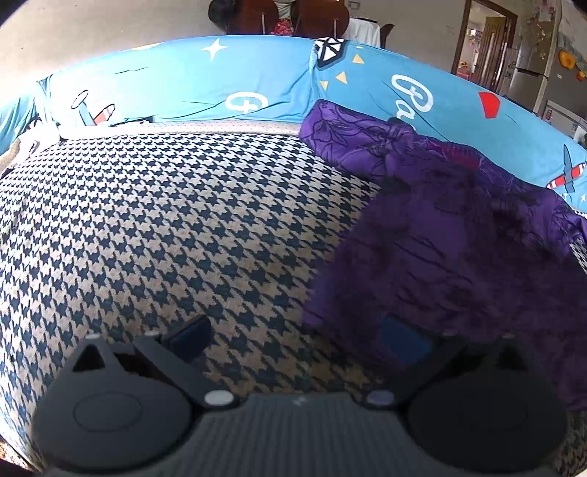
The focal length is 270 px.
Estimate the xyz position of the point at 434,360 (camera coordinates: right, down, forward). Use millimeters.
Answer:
(43, 34, 75)

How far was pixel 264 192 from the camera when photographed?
307 mm

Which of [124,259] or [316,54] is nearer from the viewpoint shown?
[124,259]

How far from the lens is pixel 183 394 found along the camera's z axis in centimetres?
6.1

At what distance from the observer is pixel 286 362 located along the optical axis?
17.9 cm

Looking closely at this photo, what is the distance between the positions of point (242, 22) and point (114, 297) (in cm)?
179.2

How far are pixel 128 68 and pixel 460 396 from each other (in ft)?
2.136

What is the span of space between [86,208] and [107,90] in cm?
34.5

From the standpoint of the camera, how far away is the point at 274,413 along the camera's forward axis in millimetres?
55

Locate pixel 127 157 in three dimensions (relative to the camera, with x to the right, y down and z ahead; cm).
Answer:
(-27.0, -15.1, 34.9)

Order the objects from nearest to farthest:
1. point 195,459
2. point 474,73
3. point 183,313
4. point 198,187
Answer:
1. point 195,459
2. point 183,313
3. point 198,187
4. point 474,73

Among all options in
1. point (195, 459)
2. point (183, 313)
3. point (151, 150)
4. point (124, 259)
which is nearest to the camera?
point (195, 459)

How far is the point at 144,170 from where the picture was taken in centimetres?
32.6

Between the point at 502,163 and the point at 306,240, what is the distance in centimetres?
47.6

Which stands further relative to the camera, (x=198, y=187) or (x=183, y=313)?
(x=198, y=187)

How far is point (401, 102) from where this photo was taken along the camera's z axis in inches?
15.85

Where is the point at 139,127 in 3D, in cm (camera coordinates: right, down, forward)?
(-29.8, -23.5, 40.8)

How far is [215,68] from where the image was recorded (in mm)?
390

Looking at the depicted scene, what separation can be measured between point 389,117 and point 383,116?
28 millimetres

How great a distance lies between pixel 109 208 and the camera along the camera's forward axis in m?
0.271

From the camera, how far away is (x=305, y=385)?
168mm

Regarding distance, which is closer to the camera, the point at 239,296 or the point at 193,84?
the point at 239,296

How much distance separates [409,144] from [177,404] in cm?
33.9
